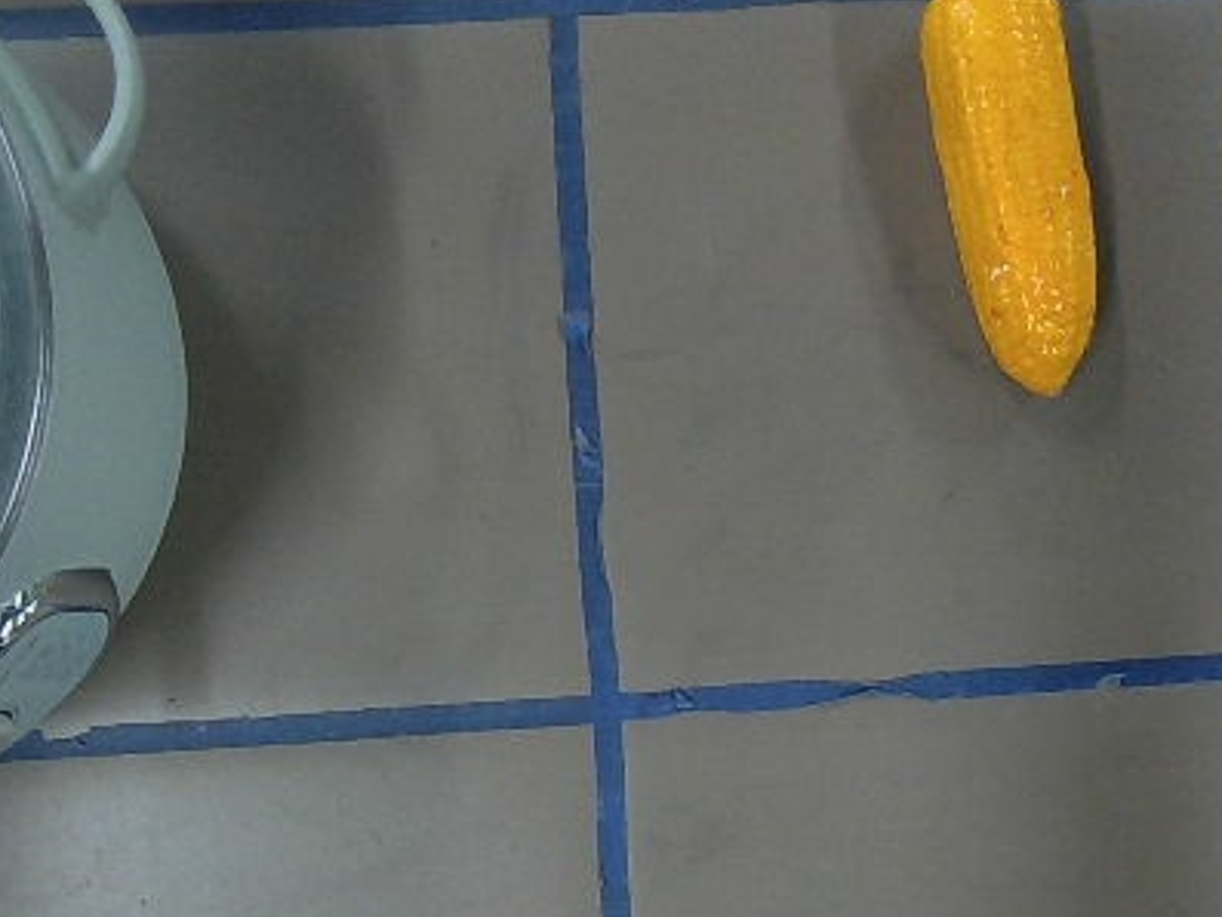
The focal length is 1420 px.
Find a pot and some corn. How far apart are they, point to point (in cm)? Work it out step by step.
Pot: at (103, 395), depth ≈ 37.3 cm
Corn: at (1011, 173), depth ≈ 44.9 cm
Offset in the image plane ≈ 27.0 cm
Depth offset = 44.9 - 37.3 = 7.6 cm
Straight-line distance = √(offset in the image plane² + depth offset²) = √(27.0² + 7.6²) = 28.0 cm
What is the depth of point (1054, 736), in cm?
49.5
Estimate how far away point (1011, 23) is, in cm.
44.7
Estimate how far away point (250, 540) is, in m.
0.476
